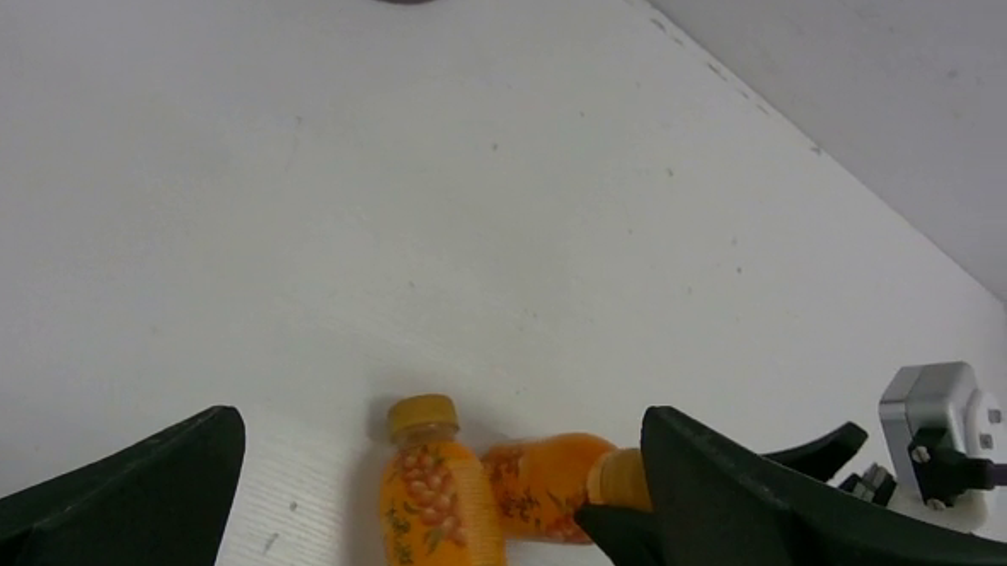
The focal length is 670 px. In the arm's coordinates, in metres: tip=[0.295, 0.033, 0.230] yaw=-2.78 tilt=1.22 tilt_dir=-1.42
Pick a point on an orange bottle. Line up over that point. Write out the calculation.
Orange bottle: pixel (437, 508)
Spot straight below the gripper: (235, 486)
Error right in the picture ≈ 0.091 m
Error up in the picture ≈ -0.011 m
Picture right, in the arm's axes = (cos(yaw), sin(yaw)) = (cos(-2.78), sin(-2.78)) = (-0.935, -0.354)
Picture up, in the arm's axes = (-sin(yaw), cos(yaw)) = (0.354, -0.935)
Move = error right * picture right + error up * picture up = 0.091 * (-0.935, -0.354) + (-0.011) * (0.354, -0.935) = (-0.089, -0.022) m
New position = tip + move = (0.295, 0.033) + (-0.089, -0.022) = (0.206, 0.011) m
Distance to move = sqrt((-0.089)^2 + (-0.022)^2) = 0.092 m
Lined up to begin with (within 0.02 m)? 0.092 >= 0.02, so no
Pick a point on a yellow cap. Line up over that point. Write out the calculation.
Yellow cap: pixel (421, 410)
Spot straight below the gripper: (235, 486)
Error right in the picture ≈ 0.093 m
Error up in the picture ≈ 0.044 m
Picture right, in the arm's axes = (cos(yaw), sin(yaw)) = (cos(-2.78), sin(-2.78)) = (-0.935, -0.354)
Picture up, in the arm's axes = (-sin(yaw), cos(yaw)) = (0.354, -0.935)
Move = error right * picture right + error up * picture up = 0.093 * (-0.935, -0.354) + 0.044 * (0.354, -0.935) = (-0.071, -0.074) m
New position = tip + move = (0.295, 0.033) + (-0.071, -0.074) = (0.224, -0.041) m
Distance to move = sqrt((-0.071)^2 + (-0.074)^2) = 0.103 m
Lined up to begin with (within 0.02 m)? 0.103 >= 0.02, so no
